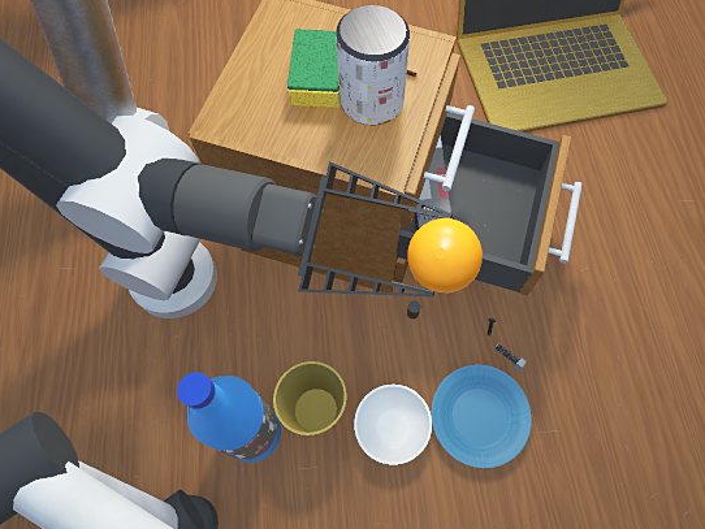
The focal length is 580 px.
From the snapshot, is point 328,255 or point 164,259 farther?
point 328,255

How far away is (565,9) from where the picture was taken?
1.073m

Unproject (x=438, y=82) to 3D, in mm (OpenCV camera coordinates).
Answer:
(104, -218, 679)

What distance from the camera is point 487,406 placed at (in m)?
0.818

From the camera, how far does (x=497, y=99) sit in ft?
3.360

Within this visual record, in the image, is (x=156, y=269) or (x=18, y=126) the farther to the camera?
(x=156, y=269)

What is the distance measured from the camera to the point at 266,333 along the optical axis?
87.4 cm

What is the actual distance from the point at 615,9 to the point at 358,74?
79.1 centimetres

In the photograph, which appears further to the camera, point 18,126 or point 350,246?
point 350,246

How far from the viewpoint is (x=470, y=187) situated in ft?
2.755

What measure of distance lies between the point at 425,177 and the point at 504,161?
8.91 inches

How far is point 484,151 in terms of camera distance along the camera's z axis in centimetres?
85.3

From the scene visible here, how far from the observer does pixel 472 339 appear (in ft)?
2.824

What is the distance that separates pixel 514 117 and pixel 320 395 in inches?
23.08

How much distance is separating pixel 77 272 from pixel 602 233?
2.736 ft

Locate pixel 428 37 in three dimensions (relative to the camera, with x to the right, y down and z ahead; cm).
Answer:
(9.5, -28.5, 70.8)

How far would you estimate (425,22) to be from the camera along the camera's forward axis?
3.663ft
